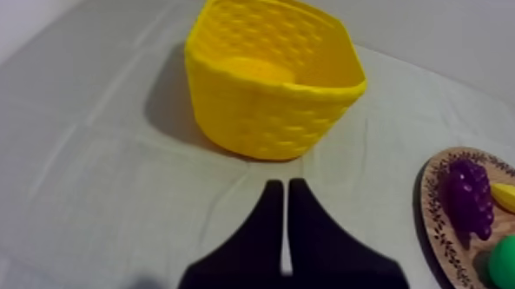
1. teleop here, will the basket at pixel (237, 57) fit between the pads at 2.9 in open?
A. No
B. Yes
A
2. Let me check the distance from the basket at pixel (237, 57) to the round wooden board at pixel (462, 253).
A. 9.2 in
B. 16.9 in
B
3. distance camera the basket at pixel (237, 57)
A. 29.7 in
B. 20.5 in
B
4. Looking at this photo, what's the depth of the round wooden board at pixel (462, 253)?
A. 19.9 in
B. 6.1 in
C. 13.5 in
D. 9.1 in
C
